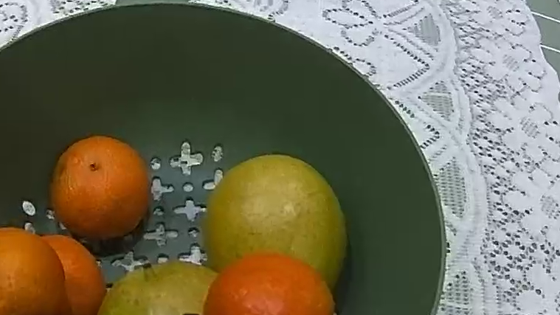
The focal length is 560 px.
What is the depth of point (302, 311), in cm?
13.3
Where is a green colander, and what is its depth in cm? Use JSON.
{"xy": [203, 87], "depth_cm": 26.1}
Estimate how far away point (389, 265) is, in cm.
20.8
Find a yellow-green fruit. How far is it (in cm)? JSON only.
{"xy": [272, 203], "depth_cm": 20.8}
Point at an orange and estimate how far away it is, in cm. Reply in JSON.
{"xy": [268, 307], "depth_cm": 13.2}
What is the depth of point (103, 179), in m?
0.231
